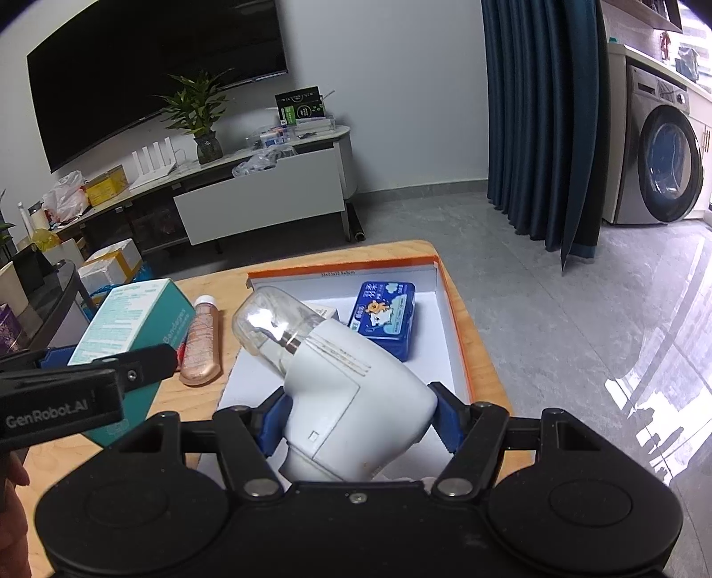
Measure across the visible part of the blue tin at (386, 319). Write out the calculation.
Real size: about 5.9 cm
Edges: (351, 315), (411, 322)
Size in the image = sqrt((411 - 351)^2 + (322 - 315)^2) = 60 px
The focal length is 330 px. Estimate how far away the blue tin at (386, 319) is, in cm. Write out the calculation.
Depth = focal length * real size / size in the image = 330 * 5.9 / 60 = 32.5 cm
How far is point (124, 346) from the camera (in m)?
0.136
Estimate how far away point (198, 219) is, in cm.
108.8
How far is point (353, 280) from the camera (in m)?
0.382
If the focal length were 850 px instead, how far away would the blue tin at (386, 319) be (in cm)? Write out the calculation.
Depth = focal length * real size / size in the image = 850 * 5.9 / 60 = 83.6 cm
